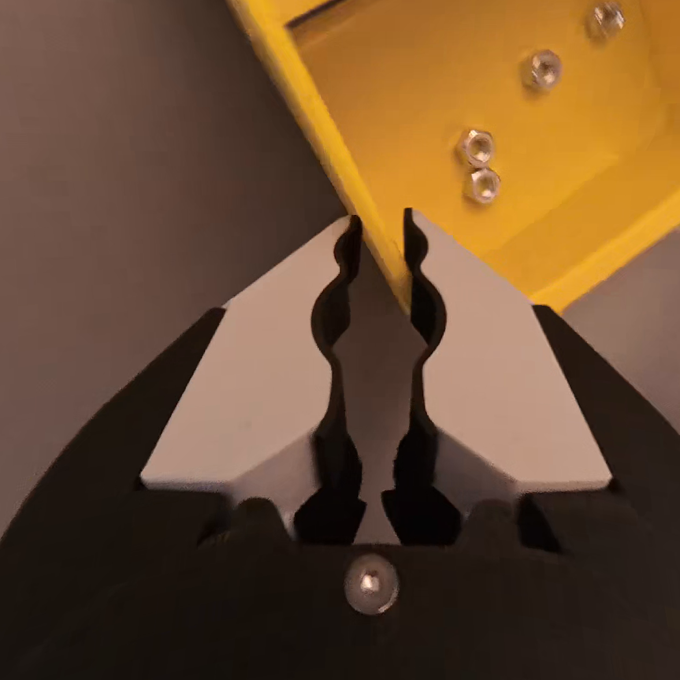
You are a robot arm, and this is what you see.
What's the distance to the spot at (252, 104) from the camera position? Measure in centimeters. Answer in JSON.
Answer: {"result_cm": 18.1}
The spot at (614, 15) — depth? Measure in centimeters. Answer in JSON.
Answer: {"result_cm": 19.0}
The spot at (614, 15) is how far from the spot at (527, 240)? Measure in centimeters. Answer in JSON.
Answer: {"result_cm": 11.8}
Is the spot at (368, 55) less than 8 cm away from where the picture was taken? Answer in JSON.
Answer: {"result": false}
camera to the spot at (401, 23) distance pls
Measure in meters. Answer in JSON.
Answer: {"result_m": 0.175}
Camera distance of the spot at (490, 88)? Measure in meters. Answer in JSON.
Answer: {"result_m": 0.195}
